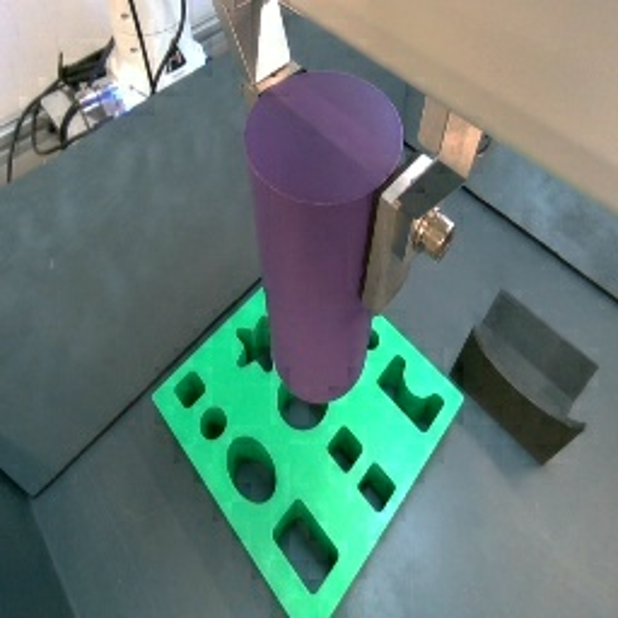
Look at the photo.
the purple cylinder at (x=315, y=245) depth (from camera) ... 114 millimeters
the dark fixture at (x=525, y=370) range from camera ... 457 millimeters
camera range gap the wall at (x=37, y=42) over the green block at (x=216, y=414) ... 309 millimeters
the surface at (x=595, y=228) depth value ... 543 millimeters
